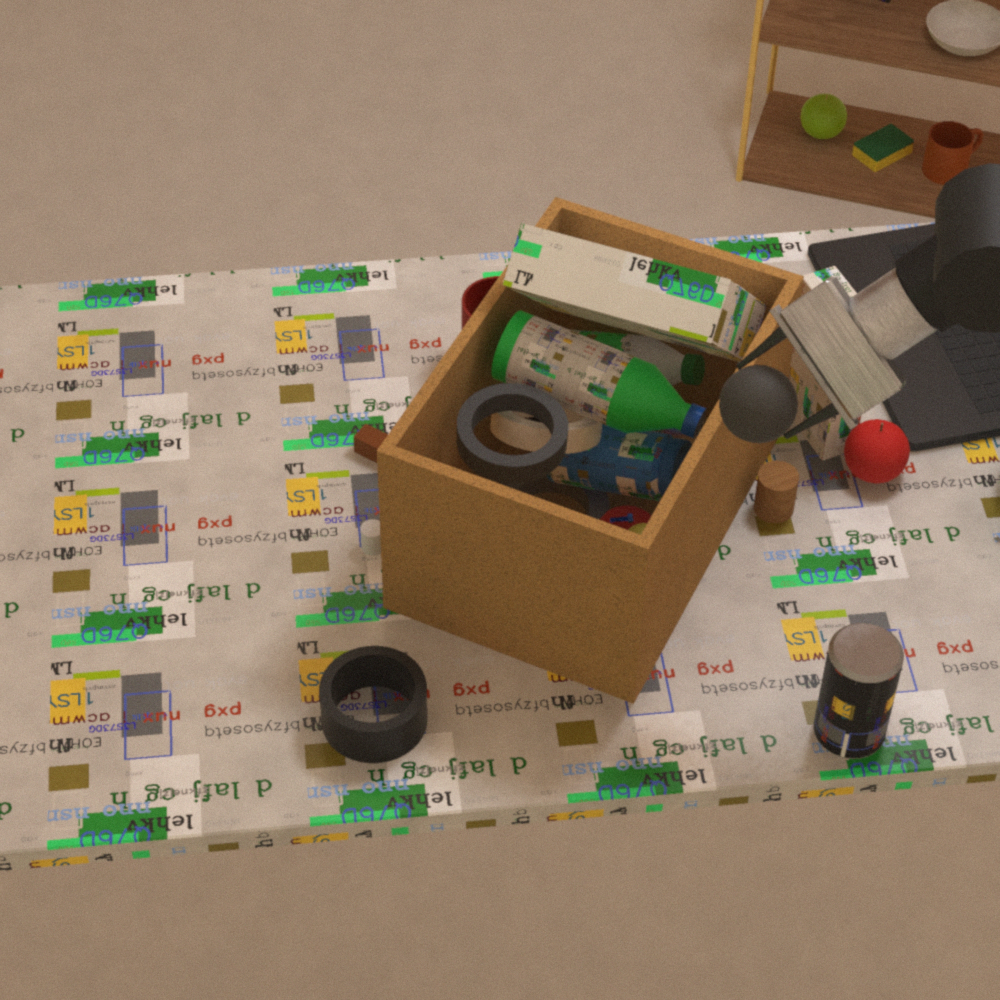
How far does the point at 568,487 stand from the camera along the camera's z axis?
2241 mm

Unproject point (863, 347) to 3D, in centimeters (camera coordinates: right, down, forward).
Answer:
(30.0, -12.6, 186.4)

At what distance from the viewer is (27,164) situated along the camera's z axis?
3.880 metres

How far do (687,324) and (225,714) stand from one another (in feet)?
1.808

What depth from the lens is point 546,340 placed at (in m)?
2.105

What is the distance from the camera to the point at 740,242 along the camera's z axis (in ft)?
8.233

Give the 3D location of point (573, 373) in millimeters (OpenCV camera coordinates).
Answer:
(68, -117, 2094)

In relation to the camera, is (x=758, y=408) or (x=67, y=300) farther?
(x=67, y=300)

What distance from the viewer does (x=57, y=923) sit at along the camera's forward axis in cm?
288.9

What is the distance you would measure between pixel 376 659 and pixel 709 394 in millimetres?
476

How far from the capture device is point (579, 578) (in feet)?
6.530

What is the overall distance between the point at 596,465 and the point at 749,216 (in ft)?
5.710

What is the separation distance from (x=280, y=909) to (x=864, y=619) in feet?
3.492

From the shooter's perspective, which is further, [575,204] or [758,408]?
[575,204]

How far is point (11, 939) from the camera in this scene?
2.872 m

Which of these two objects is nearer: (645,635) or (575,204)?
(645,635)

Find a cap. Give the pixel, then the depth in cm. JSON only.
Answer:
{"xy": [371, 537], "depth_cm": 217.9}

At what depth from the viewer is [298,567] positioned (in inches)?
86.17

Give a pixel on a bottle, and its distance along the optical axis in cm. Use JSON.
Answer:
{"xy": [591, 378], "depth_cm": 209.0}
